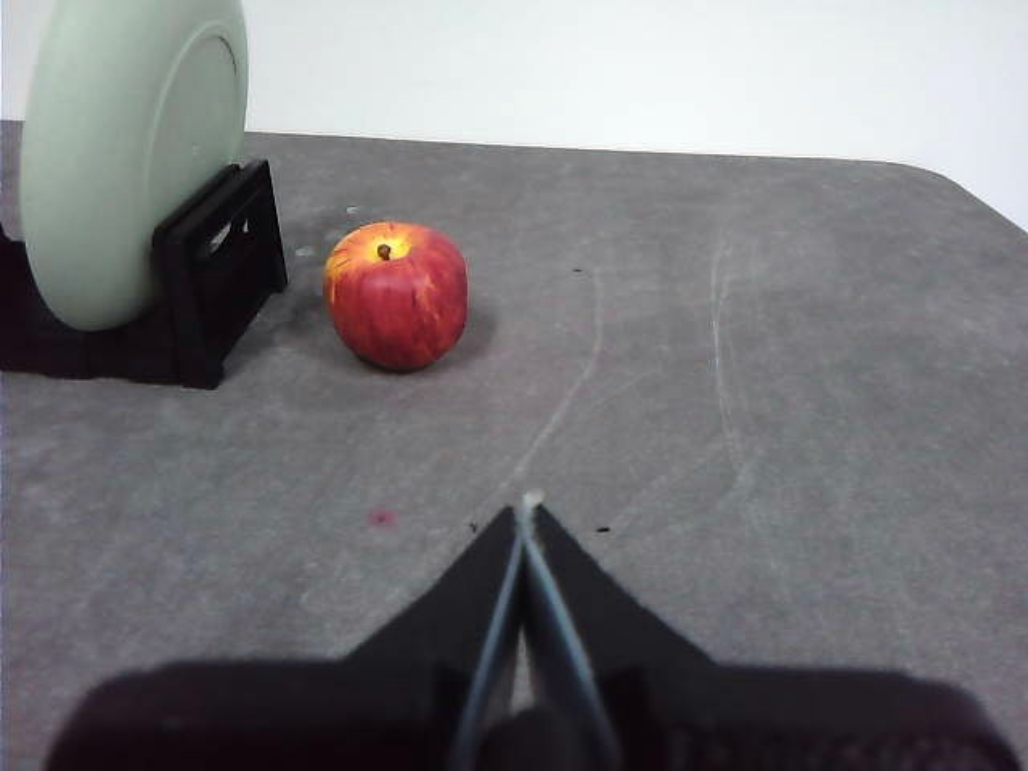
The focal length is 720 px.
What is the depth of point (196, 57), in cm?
32.0
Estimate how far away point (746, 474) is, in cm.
32.4
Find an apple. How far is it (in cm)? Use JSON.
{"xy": [394, 273], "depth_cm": 34.2}
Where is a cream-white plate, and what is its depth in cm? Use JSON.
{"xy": [137, 100], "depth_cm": 28.1}
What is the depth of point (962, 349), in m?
0.424
